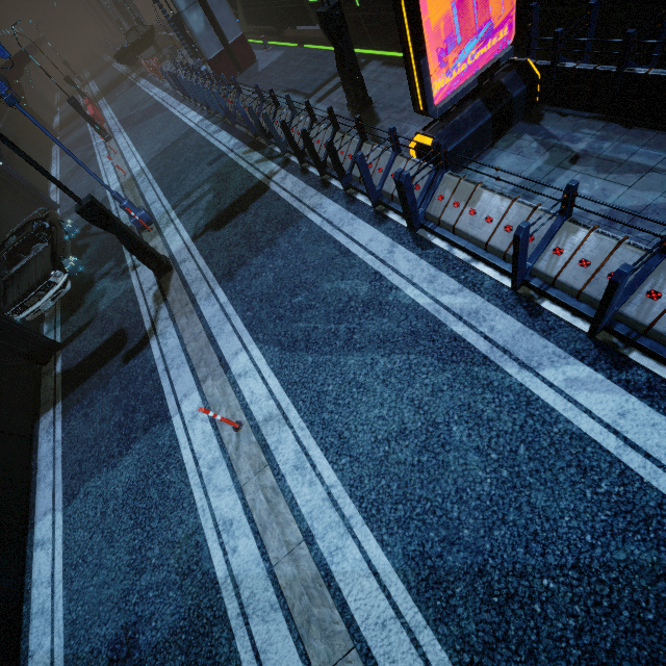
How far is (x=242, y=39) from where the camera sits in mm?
15914

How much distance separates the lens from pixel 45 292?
9.45 m

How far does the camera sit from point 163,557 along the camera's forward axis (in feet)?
17.3

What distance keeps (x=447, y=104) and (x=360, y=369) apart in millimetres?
5145

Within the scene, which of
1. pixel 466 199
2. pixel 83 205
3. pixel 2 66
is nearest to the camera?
pixel 466 199

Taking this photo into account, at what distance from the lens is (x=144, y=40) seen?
25891mm

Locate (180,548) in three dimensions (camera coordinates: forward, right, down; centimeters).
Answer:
(524, -240, 340)

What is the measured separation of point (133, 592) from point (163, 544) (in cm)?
74

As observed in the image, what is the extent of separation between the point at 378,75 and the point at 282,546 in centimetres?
1301

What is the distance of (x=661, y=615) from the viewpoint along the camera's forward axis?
120 inches

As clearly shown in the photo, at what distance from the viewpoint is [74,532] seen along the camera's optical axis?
624 centimetres

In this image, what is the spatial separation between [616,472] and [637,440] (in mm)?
448

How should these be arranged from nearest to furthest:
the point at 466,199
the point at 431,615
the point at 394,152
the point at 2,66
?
the point at 431,615
the point at 466,199
the point at 394,152
the point at 2,66

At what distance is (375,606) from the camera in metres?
3.92

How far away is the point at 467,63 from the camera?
786 cm

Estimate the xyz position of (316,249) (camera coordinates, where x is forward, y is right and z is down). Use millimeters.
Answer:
(7594, -368, -1910)

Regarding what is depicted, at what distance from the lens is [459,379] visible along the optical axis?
15.9 ft

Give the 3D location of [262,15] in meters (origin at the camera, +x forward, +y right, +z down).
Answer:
(16.36, -3.45, -15.62)

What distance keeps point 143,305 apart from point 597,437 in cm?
1022

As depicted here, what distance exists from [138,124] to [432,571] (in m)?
25.4

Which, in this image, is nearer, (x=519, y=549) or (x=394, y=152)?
(x=519, y=549)

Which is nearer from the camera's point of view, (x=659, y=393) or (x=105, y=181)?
(x=659, y=393)

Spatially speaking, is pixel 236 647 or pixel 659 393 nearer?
pixel 659 393
